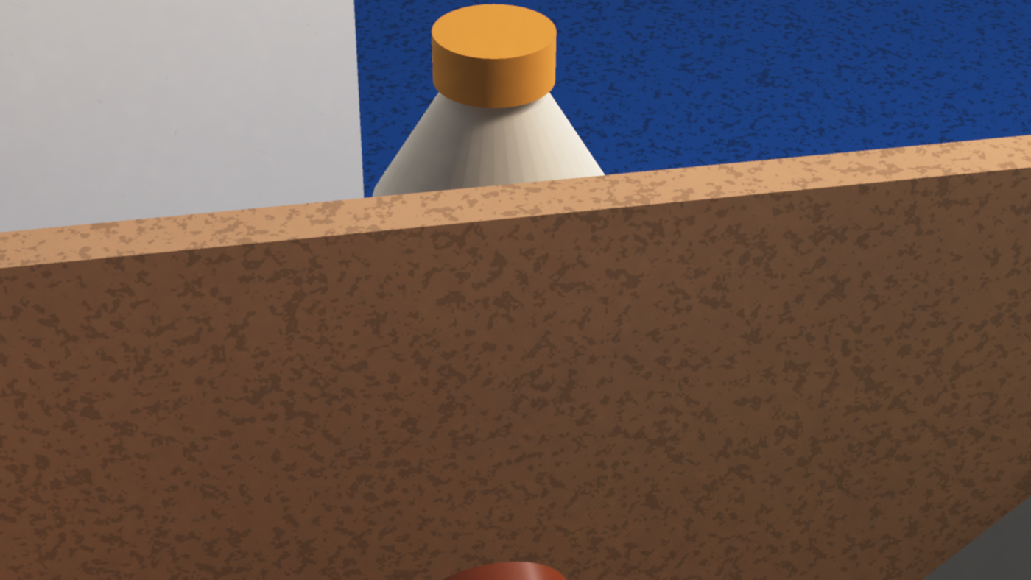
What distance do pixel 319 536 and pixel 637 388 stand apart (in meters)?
0.071

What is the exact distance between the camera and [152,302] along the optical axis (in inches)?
11.78

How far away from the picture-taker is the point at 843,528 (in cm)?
36.7

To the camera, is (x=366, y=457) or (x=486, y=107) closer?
(x=366, y=457)

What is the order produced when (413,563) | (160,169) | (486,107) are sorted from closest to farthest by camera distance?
(413,563), (486,107), (160,169)

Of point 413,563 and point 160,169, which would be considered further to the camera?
point 160,169

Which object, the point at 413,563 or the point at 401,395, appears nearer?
the point at 401,395

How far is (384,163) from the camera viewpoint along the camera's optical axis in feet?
7.049

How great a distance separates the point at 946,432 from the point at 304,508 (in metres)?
0.137

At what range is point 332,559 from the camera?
34.3 centimetres

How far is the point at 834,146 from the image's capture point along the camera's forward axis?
2.192 m

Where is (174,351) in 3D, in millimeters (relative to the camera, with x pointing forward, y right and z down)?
(306, -63, 11)

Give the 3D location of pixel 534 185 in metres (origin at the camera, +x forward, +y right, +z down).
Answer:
(0.314, 0.004, -0.020)

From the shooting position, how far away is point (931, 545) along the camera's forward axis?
0.376 meters

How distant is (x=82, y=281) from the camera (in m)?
0.294

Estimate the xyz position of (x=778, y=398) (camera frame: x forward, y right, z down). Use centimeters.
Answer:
(34.2, 5.4, 2.2)

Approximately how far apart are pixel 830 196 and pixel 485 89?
0.107m

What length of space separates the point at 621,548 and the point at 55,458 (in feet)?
0.393

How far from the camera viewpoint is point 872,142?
220.3 centimetres

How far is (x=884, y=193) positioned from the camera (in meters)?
0.317

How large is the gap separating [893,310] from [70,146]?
37.1 cm

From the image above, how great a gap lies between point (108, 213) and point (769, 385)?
36.7 cm

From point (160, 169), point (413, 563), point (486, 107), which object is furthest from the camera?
point (160, 169)
